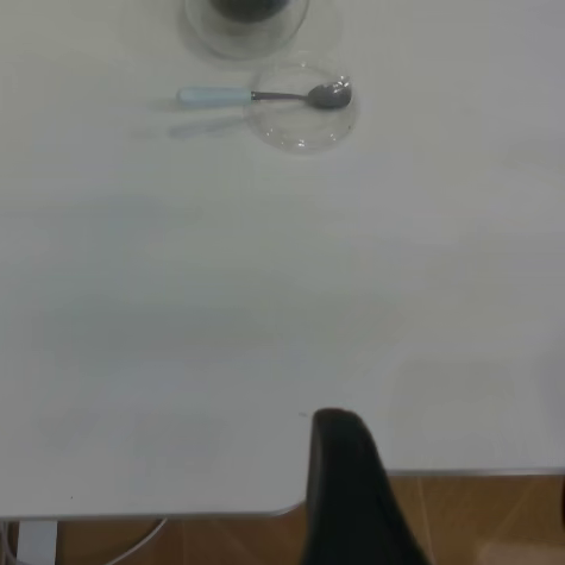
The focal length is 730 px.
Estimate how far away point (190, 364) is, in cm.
48.1
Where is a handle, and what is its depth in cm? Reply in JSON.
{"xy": [190, 95], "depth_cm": 57.7}
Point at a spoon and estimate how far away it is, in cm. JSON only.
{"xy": [328, 95], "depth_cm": 58.0}
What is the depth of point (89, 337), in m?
0.488
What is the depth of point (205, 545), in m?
1.356
